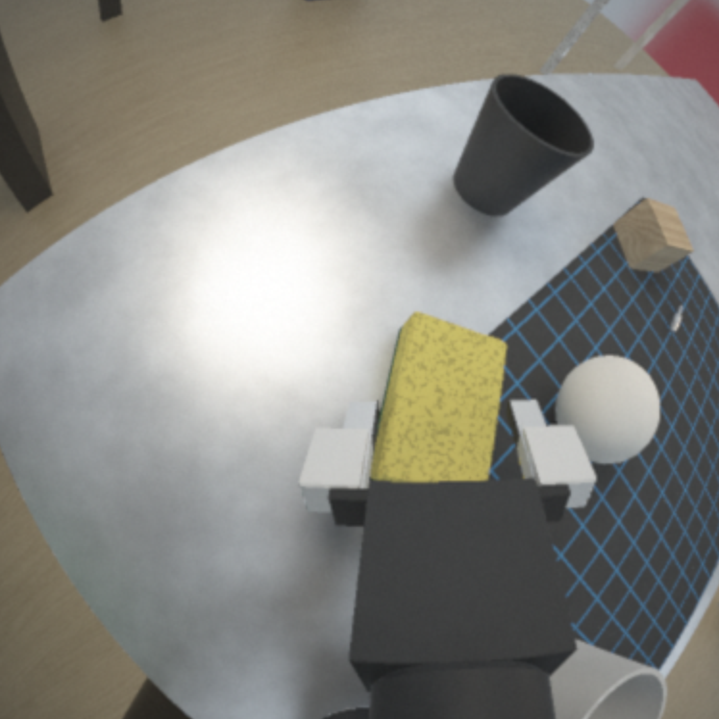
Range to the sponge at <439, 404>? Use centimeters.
That's 19.2 centimeters.

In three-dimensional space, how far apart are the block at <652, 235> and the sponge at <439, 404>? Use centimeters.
Somewhere around 25.8 centimeters.

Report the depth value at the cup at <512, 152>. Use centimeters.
Maybe 20.4 centimeters.

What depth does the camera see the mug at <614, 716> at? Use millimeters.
About 120 millimeters.

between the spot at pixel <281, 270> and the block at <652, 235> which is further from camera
The block at <652, 235> lies farther out.

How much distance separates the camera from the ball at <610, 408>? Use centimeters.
Maybe 17.8 centimeters.

